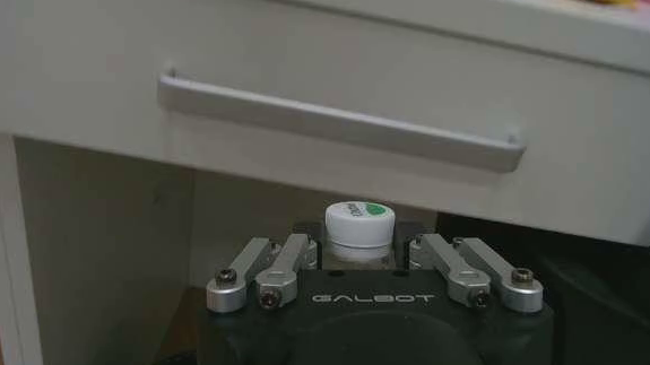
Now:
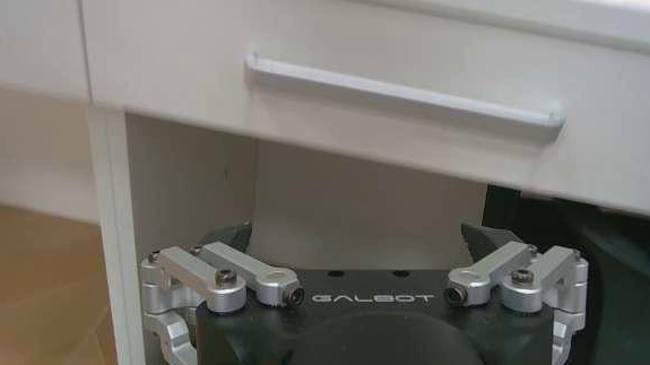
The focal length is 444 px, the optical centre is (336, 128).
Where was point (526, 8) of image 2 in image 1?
[481, 18]
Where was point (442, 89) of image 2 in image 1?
[390, 110]
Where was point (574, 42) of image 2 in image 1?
[533, 57]
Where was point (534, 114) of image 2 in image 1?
[491, 137]
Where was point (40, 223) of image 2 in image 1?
out of view
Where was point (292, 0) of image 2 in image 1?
[212, 5]
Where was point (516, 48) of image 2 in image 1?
[470, 63]
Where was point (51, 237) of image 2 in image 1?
out of view
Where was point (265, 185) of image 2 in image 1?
[203, 210]
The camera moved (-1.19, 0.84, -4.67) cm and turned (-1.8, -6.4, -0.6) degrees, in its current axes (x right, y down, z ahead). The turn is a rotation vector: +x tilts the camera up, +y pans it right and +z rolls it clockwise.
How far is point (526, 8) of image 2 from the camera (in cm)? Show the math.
Match in image 1: (481, 18)
Lens distortion: small
With the camera's turn undone = (481, 18) rotated by (1.8, 6.4, 0.6) degrees = (541, 0)
Disparity in x = 541 − 526 = 15 px
Pixels from centre = 541 − 336 = 205 px
Depth = (focal length × move right − pixels from centre × move ahead) / disparity = (444 × (-1.19) − 205 × (-4.67)) / 15 = (-528.36 − (-957.35)) / 15 = 428.99 / 15 = 28.6 cm
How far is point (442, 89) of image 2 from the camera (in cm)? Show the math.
Match in image 1: (390, 110)
Lens distortion: small
With the camera's turn undone = (390, 110) rotated by (1.8, 6.4, 0.6) degrees = (442, 96)
Disparity in y = 96 − 89 = 7 px, too small to triangulate
Estimated depth ≈ 33.1 cm
